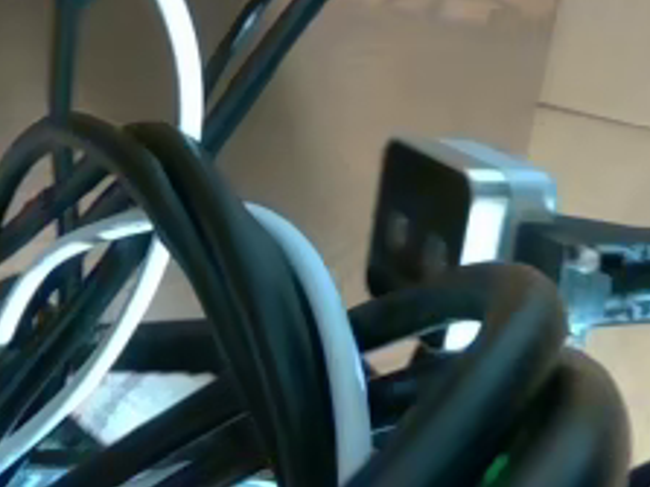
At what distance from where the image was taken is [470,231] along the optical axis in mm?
198

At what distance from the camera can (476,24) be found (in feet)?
2.271

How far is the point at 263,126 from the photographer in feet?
1.553

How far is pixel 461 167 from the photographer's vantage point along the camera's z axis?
0.201 metres

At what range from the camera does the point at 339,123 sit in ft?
1.781

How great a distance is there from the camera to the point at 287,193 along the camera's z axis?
1.685ft

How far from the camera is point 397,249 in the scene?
0.745 feet

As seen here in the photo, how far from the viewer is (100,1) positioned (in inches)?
13.70
